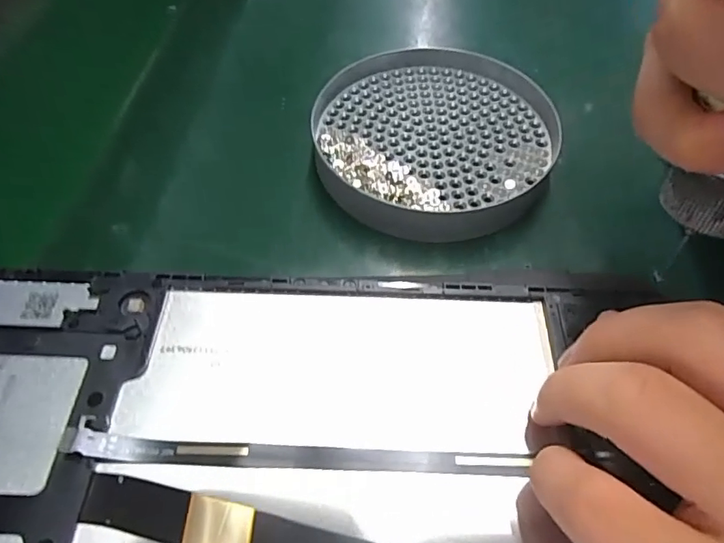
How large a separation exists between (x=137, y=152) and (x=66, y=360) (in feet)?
0.408

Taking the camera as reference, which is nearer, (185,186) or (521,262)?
(521,262)

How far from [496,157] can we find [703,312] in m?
0.138

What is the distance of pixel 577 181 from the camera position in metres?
0.247

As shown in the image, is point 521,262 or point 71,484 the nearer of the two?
point 71,484

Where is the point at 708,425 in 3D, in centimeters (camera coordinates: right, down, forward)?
(7.2, 3.2, 10.9)

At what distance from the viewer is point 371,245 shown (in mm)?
229

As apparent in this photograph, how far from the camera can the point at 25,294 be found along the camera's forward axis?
17.9 cm

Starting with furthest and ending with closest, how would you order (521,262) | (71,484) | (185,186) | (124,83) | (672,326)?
(124,83) → (185,186) → (521,262) → (71,484) → (672,326)

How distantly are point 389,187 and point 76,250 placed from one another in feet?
0.446

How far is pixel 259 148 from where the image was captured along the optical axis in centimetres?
28.6

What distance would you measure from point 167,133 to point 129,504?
18.9cm

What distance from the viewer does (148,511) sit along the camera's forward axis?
0.143 meters

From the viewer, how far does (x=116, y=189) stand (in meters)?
0.241

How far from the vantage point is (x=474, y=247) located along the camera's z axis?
0.226 metres

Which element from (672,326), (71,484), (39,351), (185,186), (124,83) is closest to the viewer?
(672,326)

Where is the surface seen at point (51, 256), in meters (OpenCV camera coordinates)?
(-0.132, -0.006, 0.222)

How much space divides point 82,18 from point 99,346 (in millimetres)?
401

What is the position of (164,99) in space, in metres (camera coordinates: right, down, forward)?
(-0.107, -0.093, 0.284)

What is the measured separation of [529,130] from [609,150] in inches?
1.65

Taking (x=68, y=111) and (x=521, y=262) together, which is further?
(x=68, y=111)

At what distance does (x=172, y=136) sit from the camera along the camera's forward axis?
0.271m

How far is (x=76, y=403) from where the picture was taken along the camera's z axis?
6.23 inches
